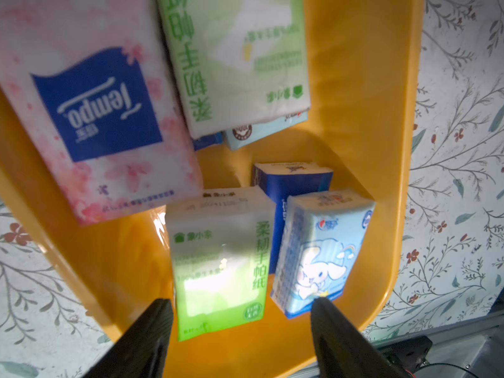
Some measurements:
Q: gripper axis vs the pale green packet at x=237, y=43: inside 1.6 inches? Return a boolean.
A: False
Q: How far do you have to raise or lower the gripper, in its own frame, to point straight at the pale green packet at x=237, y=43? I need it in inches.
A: Up by 3.8 inches.
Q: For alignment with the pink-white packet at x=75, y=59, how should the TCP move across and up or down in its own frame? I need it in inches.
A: Left by 1.9 inches, then up by 3.6 inches.
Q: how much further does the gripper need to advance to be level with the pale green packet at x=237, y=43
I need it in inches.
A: 0.9 inches.
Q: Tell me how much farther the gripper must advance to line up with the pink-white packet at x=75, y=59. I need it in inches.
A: 0.4 inches.
